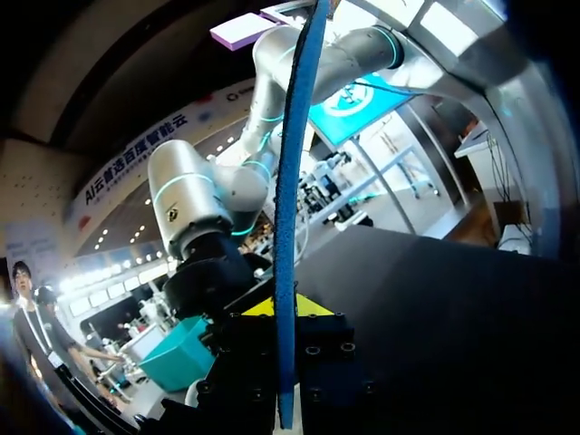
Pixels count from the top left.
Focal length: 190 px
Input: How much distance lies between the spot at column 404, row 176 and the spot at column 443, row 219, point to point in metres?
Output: 1.43
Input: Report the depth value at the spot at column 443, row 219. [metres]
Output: 1.41
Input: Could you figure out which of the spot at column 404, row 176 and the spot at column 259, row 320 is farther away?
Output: spot at column 404, row 176
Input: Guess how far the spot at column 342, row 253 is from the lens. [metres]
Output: 0.71
